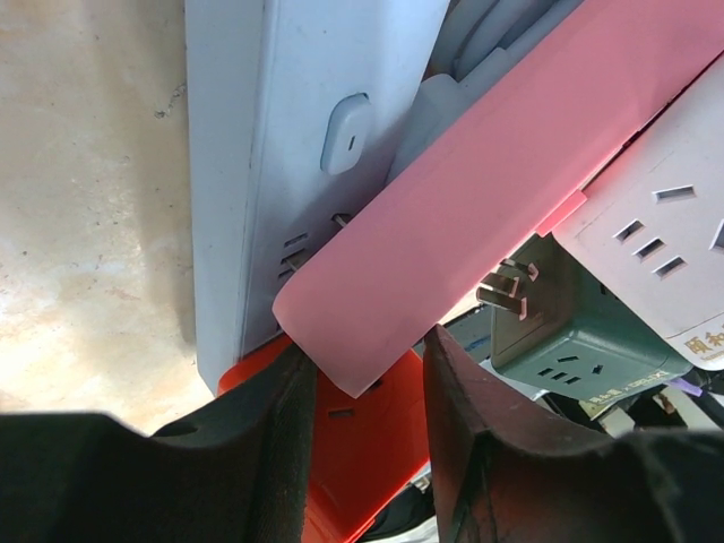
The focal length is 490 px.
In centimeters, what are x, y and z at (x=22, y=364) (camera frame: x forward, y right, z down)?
(15.7, -10.9, 3.0)

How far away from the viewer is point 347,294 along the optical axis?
11.4 cm

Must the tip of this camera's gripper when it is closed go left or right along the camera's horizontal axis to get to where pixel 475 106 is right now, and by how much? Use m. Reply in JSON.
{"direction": "right", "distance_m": 0.022}

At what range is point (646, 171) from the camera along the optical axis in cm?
11.1

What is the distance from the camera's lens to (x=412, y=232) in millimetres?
112

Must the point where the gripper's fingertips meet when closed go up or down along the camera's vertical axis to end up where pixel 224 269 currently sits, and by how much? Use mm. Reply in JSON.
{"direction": "up", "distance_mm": 20}

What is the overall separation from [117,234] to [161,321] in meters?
0.049

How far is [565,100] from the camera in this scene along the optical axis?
0.350ft

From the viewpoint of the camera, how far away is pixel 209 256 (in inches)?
5.10

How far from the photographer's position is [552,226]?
128 millimetres

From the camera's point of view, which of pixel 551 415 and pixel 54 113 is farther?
pixel 54 113

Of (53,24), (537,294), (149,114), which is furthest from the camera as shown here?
(537,294)

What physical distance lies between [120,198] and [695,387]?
43.1cm

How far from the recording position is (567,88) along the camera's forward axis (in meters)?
0.107

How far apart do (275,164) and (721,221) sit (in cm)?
9.8

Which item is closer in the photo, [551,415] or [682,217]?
[551,415]

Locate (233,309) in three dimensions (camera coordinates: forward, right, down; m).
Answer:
(0.130, -0.034, 0.010)

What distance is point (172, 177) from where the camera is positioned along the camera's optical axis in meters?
0.136

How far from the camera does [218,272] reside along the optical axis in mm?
129

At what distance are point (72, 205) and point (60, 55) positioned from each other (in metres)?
0.039

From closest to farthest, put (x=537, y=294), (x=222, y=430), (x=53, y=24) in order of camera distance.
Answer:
(x=222, y=430) → (x=53, y=24) → (x=537, y=294)

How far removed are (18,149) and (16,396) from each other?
9.9 cm

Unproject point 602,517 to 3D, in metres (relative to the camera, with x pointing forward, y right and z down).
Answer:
(0.044, 0.022, 0.023)

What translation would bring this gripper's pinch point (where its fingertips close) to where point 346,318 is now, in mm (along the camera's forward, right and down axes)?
(-34, -7, -8)

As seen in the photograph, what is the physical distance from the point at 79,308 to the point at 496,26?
15.1 cm

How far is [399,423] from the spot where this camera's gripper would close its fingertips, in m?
0.029
